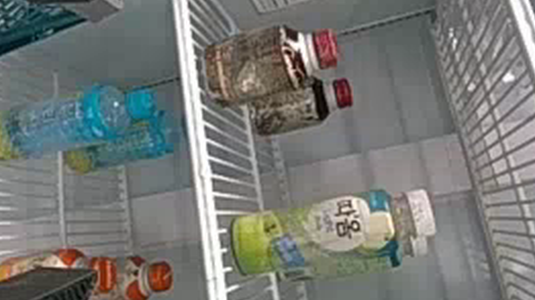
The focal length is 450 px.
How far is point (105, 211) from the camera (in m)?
0.719
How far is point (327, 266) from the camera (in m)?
0.398
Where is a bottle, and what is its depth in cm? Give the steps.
Position in the image: (290, 111)
Edge pixels: (253, 124), (349, 89)
Span in the image = sqrt((349 - 253)**2 + (124 - 89)**2) = 102 px
Real span ~ 12.7 cm
Depth = focal length * real span / span in the image = 450 * 12.7 / 102 = 56.0 cm
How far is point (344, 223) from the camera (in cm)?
37.9
